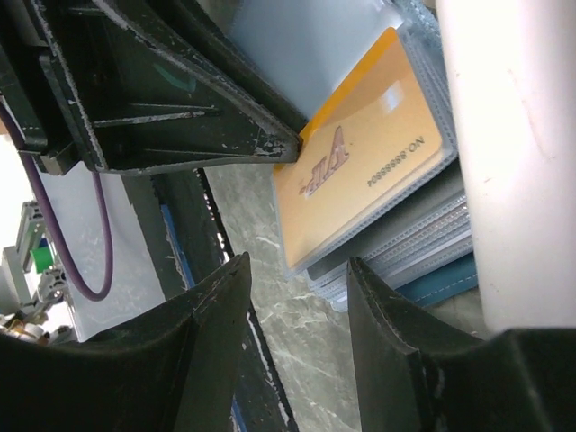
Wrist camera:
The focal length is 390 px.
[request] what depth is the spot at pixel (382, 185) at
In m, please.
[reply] I'd say 0.125 m.
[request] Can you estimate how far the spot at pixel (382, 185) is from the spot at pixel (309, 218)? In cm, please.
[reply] Roughly 4.1 cm in a straight line.
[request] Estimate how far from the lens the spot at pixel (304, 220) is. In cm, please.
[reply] Depth: 16.1 cm.
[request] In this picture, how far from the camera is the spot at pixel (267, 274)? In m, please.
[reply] Depth: 0.236 m.
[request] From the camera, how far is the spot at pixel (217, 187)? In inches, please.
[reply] That's 10.2 in.
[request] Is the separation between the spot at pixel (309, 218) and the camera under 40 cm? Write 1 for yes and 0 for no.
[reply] 1
